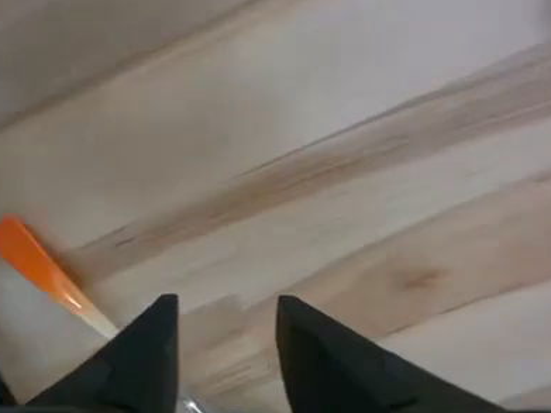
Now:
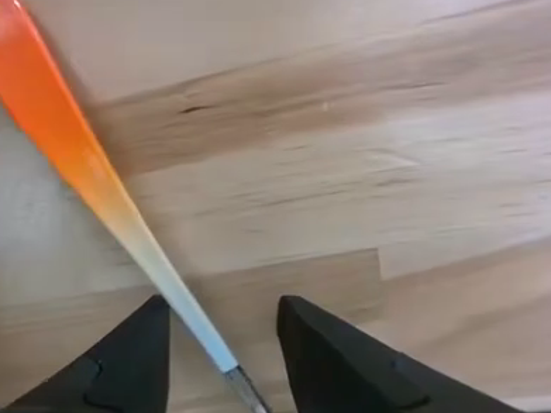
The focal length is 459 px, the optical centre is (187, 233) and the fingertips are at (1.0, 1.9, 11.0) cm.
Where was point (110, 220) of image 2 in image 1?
[78, 312]
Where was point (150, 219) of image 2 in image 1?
[103, 305]
